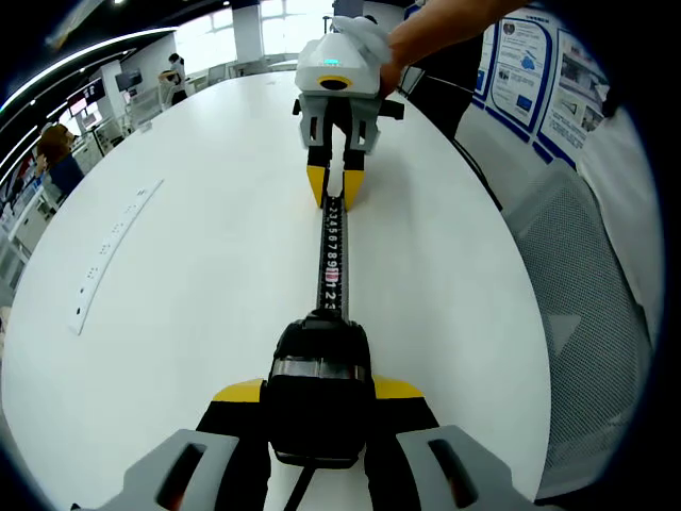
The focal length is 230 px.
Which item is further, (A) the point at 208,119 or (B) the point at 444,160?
(A) the point at 208,119

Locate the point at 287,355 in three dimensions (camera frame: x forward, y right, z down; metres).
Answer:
(0.086, -0.016, 0.034)

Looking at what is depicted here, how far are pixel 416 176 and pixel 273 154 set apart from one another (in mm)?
231

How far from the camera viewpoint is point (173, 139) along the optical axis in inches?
16.86

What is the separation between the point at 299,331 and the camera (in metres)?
0.093

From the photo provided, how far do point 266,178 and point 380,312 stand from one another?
0.771ft

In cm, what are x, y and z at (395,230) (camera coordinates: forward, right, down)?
(24.0, 7.5, -4.3)

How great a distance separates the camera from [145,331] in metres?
0.163

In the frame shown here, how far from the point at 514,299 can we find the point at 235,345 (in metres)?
0.294

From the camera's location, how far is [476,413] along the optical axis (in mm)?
133

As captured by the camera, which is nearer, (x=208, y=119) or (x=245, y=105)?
(x=208, y=119)

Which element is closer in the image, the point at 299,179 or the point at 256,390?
the point at 256,390

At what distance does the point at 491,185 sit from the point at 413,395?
1982 millimetres

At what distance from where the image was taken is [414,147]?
14.70 inches

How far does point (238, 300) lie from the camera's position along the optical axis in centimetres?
18.8

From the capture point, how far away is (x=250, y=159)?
1.067 feet

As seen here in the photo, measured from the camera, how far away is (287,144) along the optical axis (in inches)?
14.00
